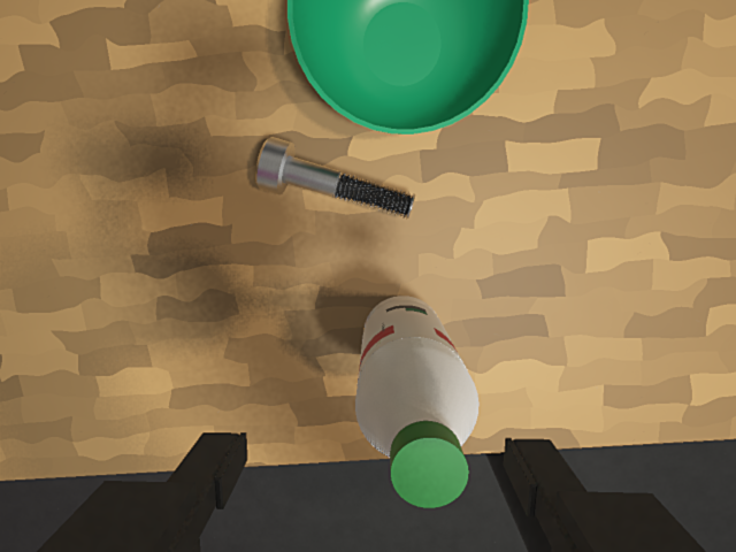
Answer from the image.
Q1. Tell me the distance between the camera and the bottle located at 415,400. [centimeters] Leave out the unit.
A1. 18.4

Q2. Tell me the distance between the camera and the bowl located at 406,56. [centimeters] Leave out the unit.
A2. 29.7

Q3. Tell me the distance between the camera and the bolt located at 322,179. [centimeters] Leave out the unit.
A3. 28.8

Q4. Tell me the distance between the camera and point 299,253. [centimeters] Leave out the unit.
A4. 32.6

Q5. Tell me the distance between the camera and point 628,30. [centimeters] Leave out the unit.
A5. 29.4

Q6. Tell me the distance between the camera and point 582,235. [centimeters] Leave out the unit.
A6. 31.9

